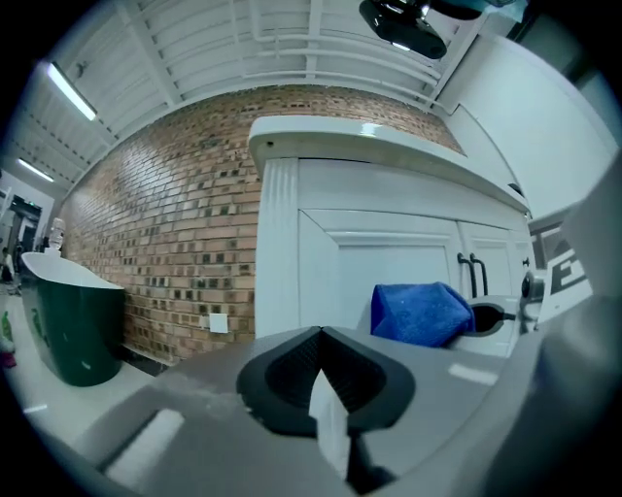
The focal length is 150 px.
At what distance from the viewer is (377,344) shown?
0.071m

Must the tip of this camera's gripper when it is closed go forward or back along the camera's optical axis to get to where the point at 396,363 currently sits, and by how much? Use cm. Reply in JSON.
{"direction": "back", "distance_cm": 5.9}

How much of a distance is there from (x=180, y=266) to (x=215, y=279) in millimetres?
231

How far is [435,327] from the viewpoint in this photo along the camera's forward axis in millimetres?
83

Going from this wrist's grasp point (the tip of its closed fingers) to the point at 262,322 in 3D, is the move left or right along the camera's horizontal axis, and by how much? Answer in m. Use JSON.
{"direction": "left", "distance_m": 0.068}

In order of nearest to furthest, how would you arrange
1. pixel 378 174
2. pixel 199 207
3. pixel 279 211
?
pixel 279 211 → pixel 378 174 → pixel 199 207

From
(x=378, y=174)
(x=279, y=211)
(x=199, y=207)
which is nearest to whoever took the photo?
(x=279, y=211)

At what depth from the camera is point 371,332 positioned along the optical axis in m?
0.163

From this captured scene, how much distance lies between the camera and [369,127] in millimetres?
172

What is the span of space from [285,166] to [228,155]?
2.851 ft

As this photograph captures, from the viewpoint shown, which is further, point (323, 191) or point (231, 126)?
point (231, 126)

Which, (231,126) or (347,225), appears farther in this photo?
(231,126)

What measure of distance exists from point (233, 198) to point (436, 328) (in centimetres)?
85.2

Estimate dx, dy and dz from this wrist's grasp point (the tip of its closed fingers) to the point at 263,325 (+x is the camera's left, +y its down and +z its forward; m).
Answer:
(0.067, 0.029, 0.043)

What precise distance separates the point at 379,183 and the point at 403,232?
84 millimetres

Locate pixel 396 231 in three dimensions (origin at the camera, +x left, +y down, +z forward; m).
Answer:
(-0.113, -0.032, 0.191)

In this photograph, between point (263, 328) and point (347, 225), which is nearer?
point (263, 328)

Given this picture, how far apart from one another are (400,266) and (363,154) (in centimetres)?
17.7

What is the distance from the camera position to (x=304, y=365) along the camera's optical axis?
0.075 metres

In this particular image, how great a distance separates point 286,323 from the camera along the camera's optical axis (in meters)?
0.155

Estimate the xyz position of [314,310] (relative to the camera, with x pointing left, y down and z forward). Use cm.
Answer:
(0.2, 6.4, 16.1)

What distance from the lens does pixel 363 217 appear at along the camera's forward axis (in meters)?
0.190

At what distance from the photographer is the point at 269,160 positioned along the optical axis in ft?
0.650

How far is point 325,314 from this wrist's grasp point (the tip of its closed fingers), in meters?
0.054

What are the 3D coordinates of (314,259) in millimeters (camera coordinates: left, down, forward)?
(2, 7, 173)

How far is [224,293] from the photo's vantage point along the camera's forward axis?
0.584 meters
